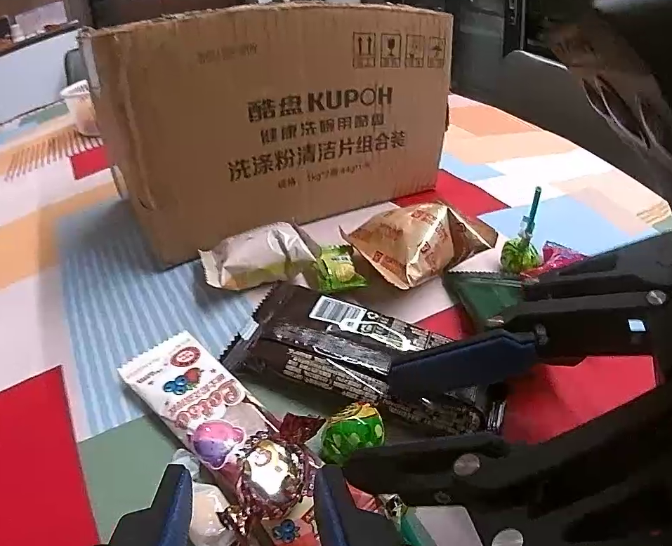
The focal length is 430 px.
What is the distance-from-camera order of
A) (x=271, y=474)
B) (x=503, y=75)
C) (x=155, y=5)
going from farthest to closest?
(x=155, y=5) > (x=503, y=75) > (x=271, y=474)

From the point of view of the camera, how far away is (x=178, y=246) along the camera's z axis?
0.815ft

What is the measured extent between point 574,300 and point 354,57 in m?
0.19

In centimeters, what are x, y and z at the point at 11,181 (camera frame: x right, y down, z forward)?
(-39.7, -14.2, 43.1)

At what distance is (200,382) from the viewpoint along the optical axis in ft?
0.56

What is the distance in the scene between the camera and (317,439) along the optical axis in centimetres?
15.3

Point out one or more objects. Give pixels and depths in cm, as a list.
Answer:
- small white sweet [207,518]: 12.1 cm
- foil-wrapped candy [272,476]: 12.9 cm
- long pink-and-white wafer packet [201,409]: 16.0 cm
- open cardboard box [277,122]: 24.2 cm

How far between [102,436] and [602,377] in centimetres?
25.5

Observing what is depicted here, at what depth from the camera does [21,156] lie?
0.52 m

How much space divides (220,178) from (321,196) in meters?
0.08

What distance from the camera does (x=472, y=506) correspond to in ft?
0.29

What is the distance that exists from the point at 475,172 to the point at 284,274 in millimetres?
257

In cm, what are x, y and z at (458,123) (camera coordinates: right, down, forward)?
(17.1, -20.8, 55.1)

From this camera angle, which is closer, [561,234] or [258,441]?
[258,441]

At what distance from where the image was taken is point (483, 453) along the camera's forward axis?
10.1cm

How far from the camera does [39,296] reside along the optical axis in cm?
23.7

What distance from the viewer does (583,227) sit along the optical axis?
1.114 feet

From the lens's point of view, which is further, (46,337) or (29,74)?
(29,74)
